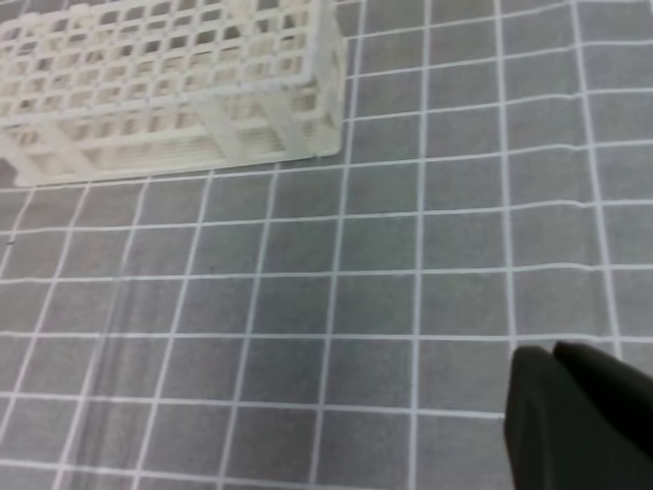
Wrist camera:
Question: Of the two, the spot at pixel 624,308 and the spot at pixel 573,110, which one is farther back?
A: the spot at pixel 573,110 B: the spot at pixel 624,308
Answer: A

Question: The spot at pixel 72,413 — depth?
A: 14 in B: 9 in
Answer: A

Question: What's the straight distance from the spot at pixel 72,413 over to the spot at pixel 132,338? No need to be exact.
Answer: 2 in.

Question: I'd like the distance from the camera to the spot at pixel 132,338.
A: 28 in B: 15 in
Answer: B

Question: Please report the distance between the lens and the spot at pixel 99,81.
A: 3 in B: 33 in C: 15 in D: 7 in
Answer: C

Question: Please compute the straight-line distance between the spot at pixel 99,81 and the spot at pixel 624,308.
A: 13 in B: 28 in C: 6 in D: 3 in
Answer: A

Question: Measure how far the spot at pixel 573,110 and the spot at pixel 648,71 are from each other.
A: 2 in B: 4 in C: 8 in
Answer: A

